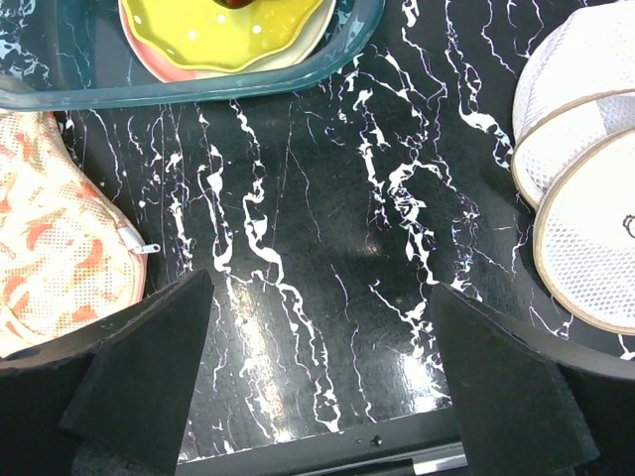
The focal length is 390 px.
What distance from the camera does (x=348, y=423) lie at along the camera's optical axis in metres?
0.352

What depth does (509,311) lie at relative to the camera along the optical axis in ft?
1.084

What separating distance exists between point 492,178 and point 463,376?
0.265 meters

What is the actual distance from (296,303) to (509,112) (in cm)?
25.1

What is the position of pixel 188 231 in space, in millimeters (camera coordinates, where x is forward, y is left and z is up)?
(375, 129, 10)

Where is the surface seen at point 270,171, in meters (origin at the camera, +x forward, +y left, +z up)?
(0.363, 0.048, 0.066)

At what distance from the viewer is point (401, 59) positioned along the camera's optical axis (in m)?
0.344

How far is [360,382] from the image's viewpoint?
0.350 meters

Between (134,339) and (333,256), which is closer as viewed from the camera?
(134,339)

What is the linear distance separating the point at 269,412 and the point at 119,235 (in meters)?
0.215

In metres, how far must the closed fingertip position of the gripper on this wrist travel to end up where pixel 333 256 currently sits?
0.205

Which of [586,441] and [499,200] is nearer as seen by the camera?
[586,441]

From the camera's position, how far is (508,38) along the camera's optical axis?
330 mm

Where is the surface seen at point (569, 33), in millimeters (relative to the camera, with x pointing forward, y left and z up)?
(285, -183, 155)

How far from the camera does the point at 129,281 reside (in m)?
0.356

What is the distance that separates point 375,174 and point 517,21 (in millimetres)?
176

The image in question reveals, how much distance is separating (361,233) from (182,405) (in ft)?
0.826

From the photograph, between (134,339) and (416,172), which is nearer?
(134,339)

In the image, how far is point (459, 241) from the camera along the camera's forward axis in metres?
0.336

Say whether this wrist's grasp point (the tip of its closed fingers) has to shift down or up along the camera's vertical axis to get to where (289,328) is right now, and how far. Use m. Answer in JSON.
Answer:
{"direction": "down", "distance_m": 0.061}

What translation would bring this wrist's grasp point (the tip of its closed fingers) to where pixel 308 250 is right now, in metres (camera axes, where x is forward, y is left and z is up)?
(0.208, 0.011, 0.012)

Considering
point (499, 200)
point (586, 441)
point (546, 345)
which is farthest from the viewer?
point (499, 200)

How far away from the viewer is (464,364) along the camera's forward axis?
107 mm

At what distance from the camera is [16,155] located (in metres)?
0.360

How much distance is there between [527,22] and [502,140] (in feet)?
0.336

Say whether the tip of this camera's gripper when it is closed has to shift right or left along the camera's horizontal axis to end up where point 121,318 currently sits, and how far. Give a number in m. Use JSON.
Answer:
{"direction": "left", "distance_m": 0.048}

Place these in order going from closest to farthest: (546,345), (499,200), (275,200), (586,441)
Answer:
(586,441), (546,345), (499,200), (275,200)
